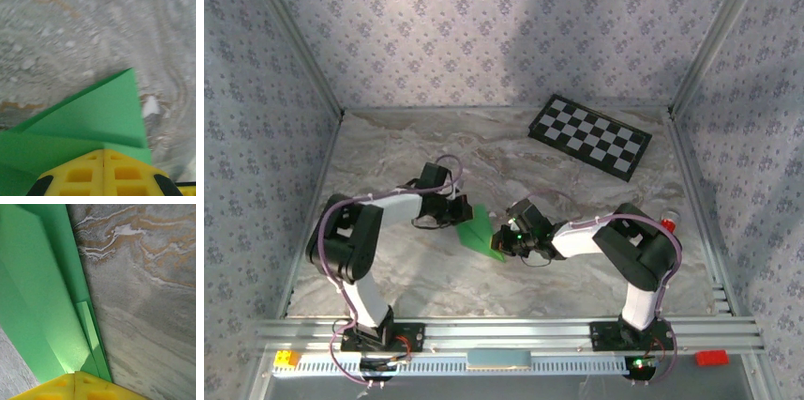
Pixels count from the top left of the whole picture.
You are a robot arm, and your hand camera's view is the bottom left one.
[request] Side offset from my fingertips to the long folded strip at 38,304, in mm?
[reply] Approximately 20 millimetres to the left.
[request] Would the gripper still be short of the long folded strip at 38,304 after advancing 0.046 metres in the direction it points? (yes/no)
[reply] no
